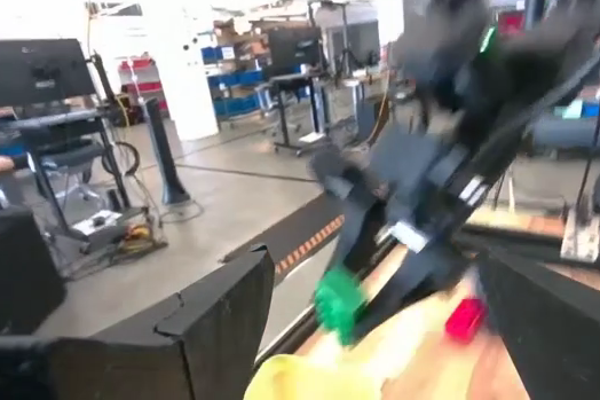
The width of the green block seen at column 340, row 300 is 3.4 cm.
The 3D distance between the yellow bin seen at column 290, row 378 and the green block seen at column 340, row 300 comes to 20.3 cm.
